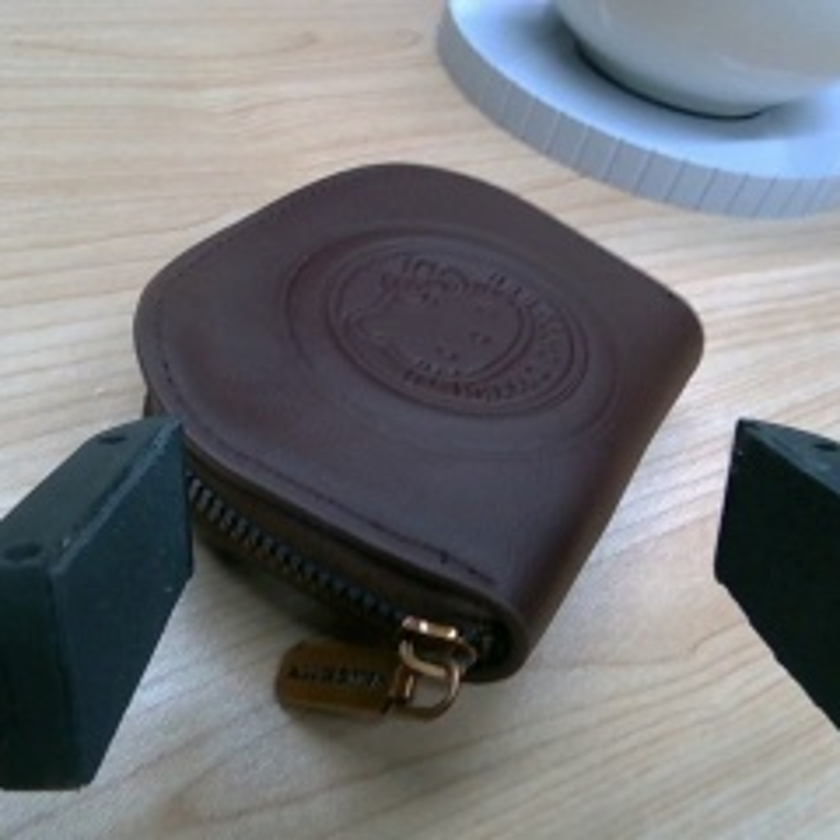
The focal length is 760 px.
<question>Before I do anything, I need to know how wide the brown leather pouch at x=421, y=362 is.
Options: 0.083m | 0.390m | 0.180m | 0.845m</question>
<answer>0.083m</answer>
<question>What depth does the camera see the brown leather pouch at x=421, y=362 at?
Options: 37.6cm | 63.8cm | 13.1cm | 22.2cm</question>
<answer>13.1cm</answer>
